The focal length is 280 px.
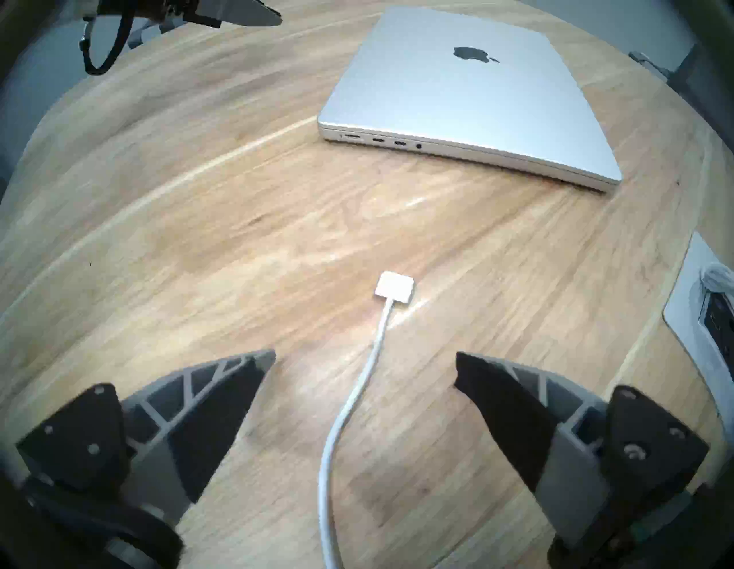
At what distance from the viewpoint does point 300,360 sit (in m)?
0.128

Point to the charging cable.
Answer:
[349,402]

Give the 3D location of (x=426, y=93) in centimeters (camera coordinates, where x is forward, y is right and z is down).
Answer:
(20.1, 4.9, -14.2)

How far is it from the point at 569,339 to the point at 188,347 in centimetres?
19.1

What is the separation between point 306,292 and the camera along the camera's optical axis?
0.144m

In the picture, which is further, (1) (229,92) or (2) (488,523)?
(1) (229,92)

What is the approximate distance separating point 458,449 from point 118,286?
0.201m

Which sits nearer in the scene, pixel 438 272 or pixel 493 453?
pixel 493 453

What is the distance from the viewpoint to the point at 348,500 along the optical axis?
0.101 m

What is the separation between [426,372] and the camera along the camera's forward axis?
0.124m

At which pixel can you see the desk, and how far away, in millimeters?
(199, 237), 162 millimeters

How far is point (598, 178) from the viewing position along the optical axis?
0.537 feet

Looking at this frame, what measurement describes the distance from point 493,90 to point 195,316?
269 mm

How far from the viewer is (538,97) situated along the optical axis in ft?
0.669

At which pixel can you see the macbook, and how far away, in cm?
(456,91), 20.4 cm

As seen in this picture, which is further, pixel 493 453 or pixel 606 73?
pixel 606 73

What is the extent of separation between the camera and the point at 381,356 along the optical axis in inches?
5.04

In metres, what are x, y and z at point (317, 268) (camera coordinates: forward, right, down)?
(0.150, -0.025, -0.005)

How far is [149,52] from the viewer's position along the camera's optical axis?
34.4cm

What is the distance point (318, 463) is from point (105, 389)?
84 mm
